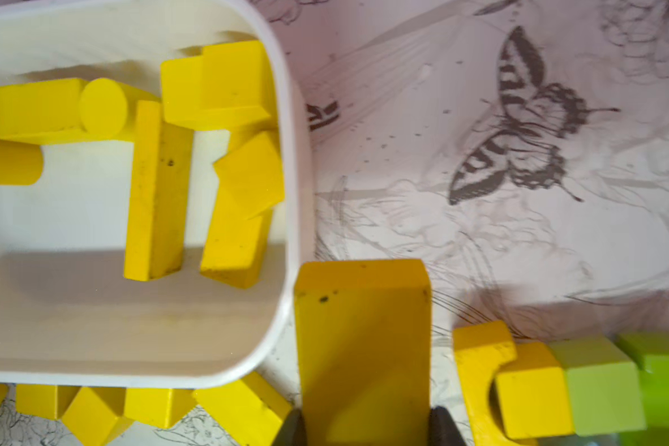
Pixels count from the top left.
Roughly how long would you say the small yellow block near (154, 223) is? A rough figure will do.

about 0.08 m

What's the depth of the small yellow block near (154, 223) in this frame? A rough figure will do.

about 0.21 m

